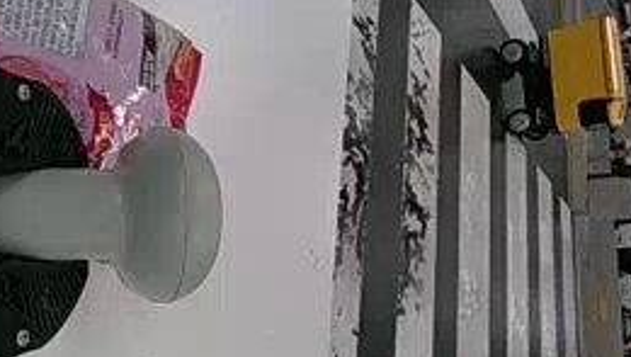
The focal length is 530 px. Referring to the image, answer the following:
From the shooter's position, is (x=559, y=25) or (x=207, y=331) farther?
(x=559, y=25)

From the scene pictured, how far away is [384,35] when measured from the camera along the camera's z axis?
8.307 feet

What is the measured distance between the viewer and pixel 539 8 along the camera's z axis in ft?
18.688

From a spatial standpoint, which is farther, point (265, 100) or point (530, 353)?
point (530, 353)

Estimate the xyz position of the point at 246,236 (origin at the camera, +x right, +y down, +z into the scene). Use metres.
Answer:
(-0.059, 0.049, 0.437)

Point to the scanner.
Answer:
(168,214)

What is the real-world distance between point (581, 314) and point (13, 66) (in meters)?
6.495

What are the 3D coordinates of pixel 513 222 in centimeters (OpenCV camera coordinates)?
(142.5, 32.8, 401.8)

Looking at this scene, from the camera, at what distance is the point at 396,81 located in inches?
101.50

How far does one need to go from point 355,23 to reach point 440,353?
163.6 cm

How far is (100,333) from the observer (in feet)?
1.019

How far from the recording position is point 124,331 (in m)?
0.325

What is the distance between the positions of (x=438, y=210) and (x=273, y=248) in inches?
96.74

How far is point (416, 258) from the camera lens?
2.533m

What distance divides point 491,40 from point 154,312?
407.4 cm

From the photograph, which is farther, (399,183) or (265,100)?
(399,183)

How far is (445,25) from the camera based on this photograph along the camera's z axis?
3.233m

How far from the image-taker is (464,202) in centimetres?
317.1
